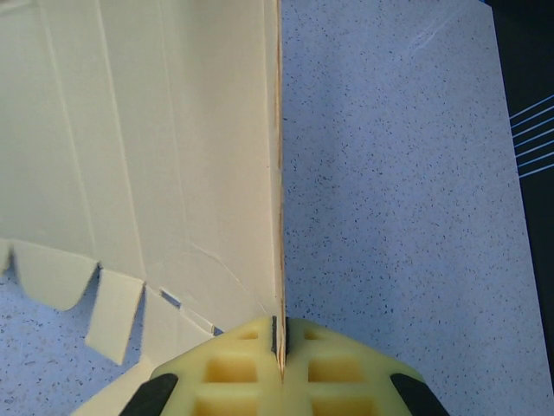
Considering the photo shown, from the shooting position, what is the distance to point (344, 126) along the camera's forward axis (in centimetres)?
44.0

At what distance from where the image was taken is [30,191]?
0.198 meters

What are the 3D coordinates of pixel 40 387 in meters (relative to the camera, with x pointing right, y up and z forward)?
(-0.183, -0.135, 0.257)

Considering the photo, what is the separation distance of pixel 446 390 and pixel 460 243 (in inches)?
7.26

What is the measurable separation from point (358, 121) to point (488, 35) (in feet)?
1.301

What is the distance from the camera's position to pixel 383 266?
40.0 cm

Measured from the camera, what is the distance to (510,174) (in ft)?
1.752

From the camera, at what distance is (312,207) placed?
0.388 metres

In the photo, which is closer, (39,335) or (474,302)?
(39,335)

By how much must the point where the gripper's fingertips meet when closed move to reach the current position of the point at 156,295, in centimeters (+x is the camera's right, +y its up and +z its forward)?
(-6.5, -0.9, 8.3)

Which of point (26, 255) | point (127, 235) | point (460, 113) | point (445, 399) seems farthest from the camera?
point (460, 113)

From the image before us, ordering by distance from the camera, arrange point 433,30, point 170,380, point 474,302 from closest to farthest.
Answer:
point 170,380 < point 474,302 < point 433,30

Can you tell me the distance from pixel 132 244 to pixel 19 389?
0.601 ft

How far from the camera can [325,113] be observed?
434 mm

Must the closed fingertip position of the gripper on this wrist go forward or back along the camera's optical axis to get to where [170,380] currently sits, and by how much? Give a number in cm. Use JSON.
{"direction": "back", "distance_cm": 3.2}

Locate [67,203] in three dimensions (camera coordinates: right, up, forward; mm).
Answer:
(-119, 5, 190)

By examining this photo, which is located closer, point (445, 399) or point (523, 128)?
point (445, 399)

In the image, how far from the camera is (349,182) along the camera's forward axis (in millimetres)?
416

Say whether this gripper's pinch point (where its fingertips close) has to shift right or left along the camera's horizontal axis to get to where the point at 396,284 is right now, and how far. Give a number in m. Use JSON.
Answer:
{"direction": "right", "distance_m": 0.138}

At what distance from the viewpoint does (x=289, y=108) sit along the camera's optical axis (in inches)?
16.41

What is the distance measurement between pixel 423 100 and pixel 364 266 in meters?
0.286

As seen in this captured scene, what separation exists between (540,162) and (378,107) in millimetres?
276

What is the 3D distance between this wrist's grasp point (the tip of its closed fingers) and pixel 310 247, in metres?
0.282

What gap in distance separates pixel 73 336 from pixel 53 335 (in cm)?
1.4

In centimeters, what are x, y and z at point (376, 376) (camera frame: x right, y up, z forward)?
(1.8, -3.0, 6.1)

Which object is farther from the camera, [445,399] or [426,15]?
[426,15]

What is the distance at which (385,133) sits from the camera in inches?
18.18
